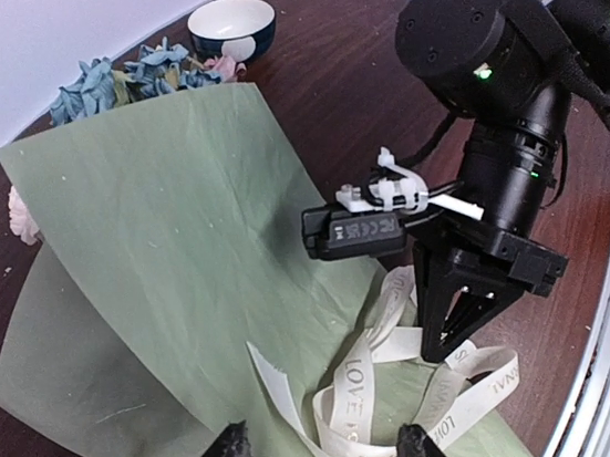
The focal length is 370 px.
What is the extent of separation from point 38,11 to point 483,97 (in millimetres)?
541

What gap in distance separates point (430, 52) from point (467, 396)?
0.21m

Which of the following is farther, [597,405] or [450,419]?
[597,405]

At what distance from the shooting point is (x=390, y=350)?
9.63 inches

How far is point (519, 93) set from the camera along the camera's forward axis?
5.91 inches

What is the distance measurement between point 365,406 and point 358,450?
1.29 inches

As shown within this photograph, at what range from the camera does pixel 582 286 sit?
1.052ft

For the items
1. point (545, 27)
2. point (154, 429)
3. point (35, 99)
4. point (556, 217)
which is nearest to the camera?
point (545, 27)

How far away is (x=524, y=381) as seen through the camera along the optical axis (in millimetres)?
275

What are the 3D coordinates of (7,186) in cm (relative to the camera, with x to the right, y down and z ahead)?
(-36.7, -5.7, 35.8)

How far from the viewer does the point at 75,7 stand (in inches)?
15.82

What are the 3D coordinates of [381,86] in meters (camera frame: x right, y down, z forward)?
(0.095, -0.179, 0.441)

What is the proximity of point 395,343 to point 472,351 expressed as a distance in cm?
8.2

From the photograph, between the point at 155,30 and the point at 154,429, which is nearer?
the point at 154,429

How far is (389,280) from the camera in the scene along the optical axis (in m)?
0.27

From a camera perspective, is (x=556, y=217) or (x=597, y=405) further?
(x=556, y=217)

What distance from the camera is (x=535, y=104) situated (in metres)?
0.17

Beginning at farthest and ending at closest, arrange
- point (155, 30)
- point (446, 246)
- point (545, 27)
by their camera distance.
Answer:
point (155, 30)
point (446, 246)
point (545, 27)

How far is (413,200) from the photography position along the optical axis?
175 millimetres

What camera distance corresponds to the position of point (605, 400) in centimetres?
26.1

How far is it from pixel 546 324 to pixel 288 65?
425 mm

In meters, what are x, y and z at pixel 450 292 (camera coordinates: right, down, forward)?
(0.083, 0.036, 0.199)

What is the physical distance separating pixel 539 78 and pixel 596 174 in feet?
1.24
